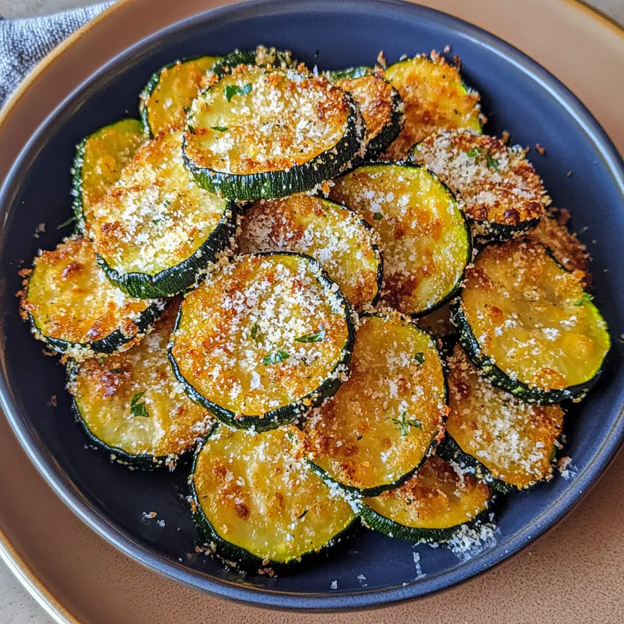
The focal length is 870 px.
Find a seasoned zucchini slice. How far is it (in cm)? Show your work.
Location: (262, 339)
Endpoints: (187, 389), (339, 290)
Size in pixels = √((339 − 187)² + (389 − 290)²) = 181 px
Physical size ≈ 5.0 cm
Distance from the camera = focal length × physical size ÷ size in pixels = 870 × 5.0 ÷ 181 = 24.0 cm
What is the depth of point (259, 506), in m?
0.250
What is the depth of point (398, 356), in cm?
24.9
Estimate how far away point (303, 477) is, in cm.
25.2
